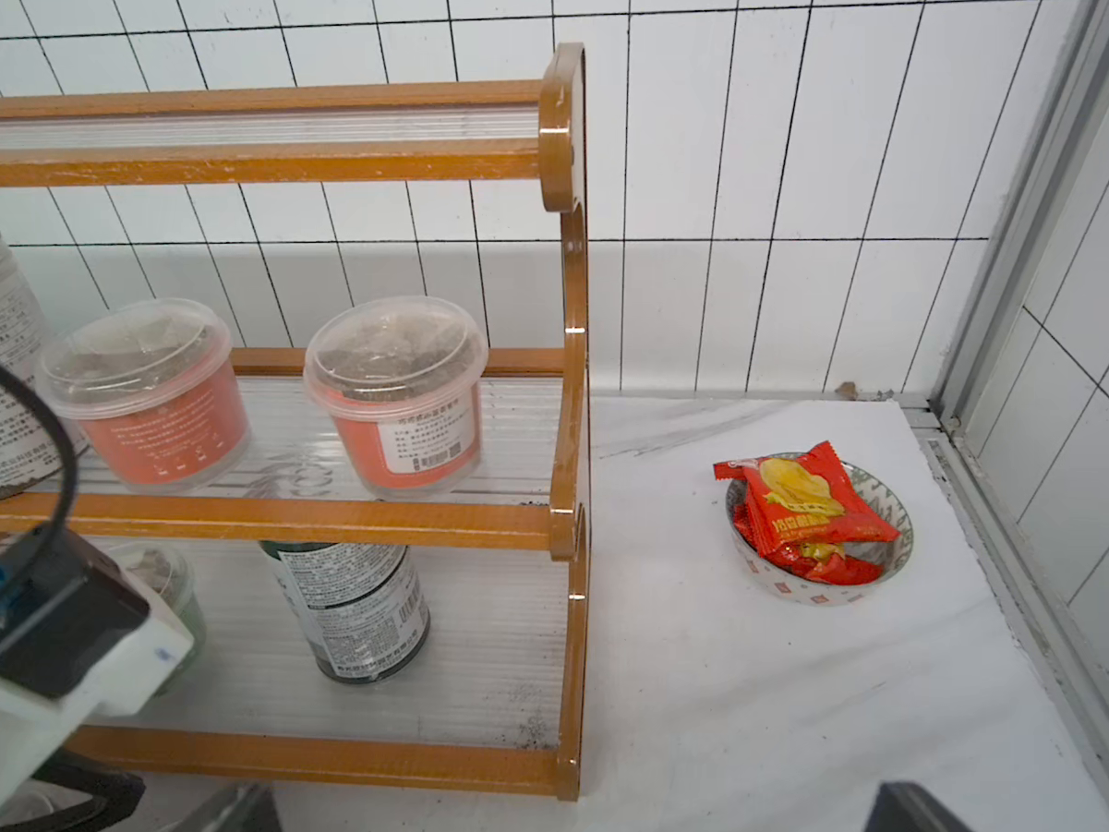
[request] With the gripper opened to 97 millimeters, will the white-lidded jar seen at (396,355) fit between the fingers? Write 1 for yes and 0 for no.
[reply] 1
[request] nearer the camera? the printed label seen at (427,440) or the small patterned bowl
[reply] the printed label
[request] From the camera, how far is the white-lidded jar seen at (396,355)? In millimeters, please.
[reply] 267 millimeters
[request] Tell me the distance between the small patterned bowl seen at (888,556) and the printed label seen at (427,440). In millimeters, please.
[reply] 303 millimeters
